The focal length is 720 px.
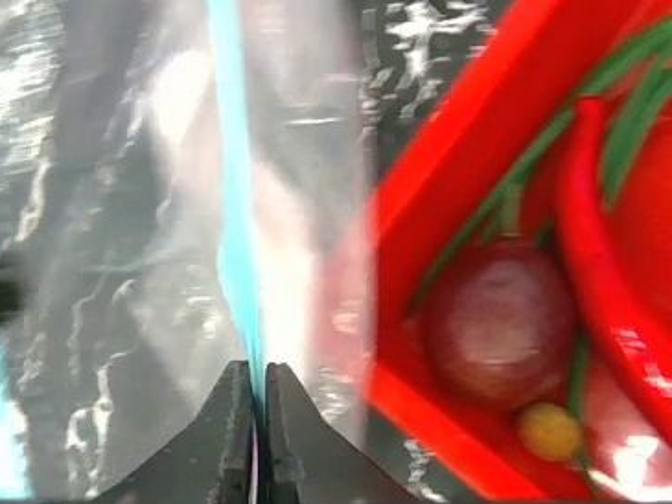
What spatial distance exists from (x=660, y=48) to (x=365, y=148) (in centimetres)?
13.2

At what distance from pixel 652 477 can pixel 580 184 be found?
119mm

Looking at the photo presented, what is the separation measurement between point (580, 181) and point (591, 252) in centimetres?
2.9

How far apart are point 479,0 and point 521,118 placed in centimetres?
9.1

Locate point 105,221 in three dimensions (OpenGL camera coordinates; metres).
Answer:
(-0.127, 0.017, -0.390)

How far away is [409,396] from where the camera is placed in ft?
0.832

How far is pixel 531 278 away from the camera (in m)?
0.269

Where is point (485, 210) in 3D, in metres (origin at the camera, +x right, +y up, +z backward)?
(0.062, 0.017, -0.313)

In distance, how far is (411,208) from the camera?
270 millimetres

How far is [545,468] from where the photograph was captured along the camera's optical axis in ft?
0.984

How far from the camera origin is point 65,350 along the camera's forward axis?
0.388 metres

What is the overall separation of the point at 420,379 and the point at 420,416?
70 mm

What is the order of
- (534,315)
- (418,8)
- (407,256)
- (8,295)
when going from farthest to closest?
(418,8)
(407,256)
(534,315)
(8,295)

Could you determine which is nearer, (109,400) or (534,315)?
(534,315)

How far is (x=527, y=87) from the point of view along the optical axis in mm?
284

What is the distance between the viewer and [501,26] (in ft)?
0.885

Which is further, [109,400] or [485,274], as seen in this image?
[109,400]

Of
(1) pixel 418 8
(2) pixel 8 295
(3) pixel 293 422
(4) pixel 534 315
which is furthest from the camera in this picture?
(1) pixel 418 8

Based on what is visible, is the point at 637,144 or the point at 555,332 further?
the point at 637,144

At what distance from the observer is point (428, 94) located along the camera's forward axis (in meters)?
0.356

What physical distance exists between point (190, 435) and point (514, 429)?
0.221 metres

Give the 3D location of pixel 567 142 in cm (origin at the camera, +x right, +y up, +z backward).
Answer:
(9.8, 4.6, -32.0)

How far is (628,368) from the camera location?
0.274 m
